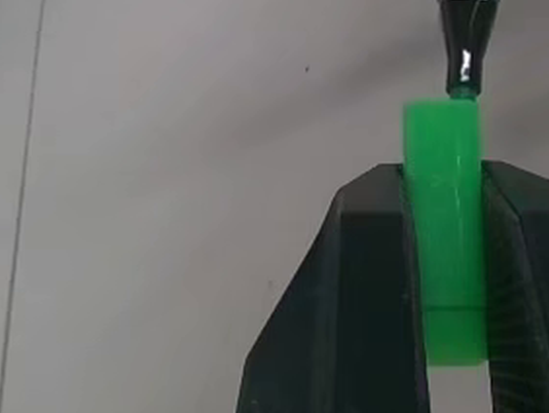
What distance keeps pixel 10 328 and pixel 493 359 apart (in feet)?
0.732

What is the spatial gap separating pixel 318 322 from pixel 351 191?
0.84 inches

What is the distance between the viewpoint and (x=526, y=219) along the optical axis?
0.246ft

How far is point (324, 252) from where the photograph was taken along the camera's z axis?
0.251 ft

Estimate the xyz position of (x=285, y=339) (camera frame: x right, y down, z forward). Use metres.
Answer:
(0.001, 0.012, 0.070)

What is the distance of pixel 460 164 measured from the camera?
9.1 cm

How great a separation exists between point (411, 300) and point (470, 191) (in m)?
0.026

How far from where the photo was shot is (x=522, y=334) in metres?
0.068

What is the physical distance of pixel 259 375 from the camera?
0.223 ft

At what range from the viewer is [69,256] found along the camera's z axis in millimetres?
274

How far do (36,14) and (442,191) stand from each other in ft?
1.054

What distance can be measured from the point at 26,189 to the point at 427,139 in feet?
0.794

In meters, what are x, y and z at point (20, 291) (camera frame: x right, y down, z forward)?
(-0.087, 0.029, 0.281)

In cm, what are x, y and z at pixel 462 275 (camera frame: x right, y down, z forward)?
(2.2, 0.8, 8.7)

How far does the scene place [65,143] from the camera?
306mm

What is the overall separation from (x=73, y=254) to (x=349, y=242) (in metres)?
0.211

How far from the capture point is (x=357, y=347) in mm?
66

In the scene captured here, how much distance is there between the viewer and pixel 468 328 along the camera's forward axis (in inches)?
3.41
